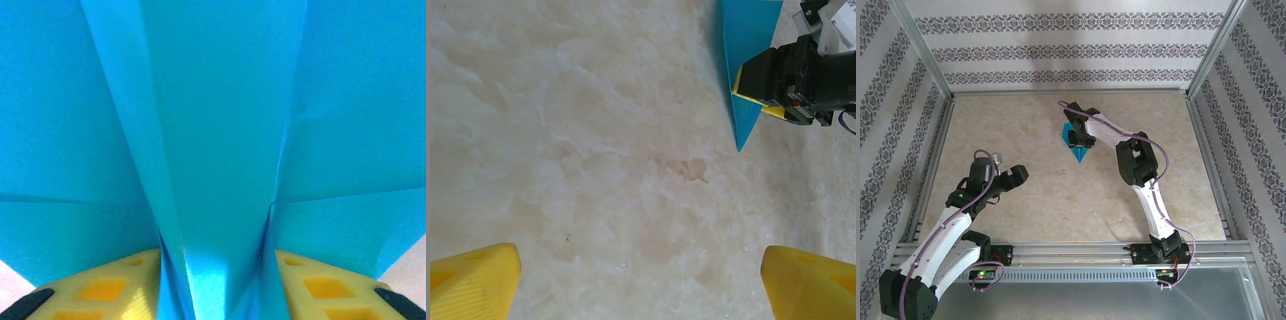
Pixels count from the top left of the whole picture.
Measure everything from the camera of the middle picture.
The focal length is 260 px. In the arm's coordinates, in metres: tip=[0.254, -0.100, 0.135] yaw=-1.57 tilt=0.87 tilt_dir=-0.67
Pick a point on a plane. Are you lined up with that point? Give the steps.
Plane: at (749, 40)
Going straight down, the gripper lands at: (540, 233)
Error right in the image ≈ 0.236 m
Error up in the image ≈ 0.236 m
Image right, in the arm's axes = (cos(yaw), sin(yaw)) = (cos(-1.57), sin(-1.57)) = (0.001, -1.000)
Image up, in the arm's axes = (-sin(yaw), cos(yaw)) = (1.000, 0.001)
Move = error right × image right + error up × image up = 0.236 × (0.001, -1.000) + 0.236 × (1.000, 0.001) = (0.236, -0.236) m
New position = tip + move = (0.254, -0.100) + (0.236, -0.236) = (0.490, -0.336) m
Distance to move = √(0.236² + (-0.236)²) = 0.334 m
Lined up (within 0.02 m)? 0.334 ≥ 0.02, so no
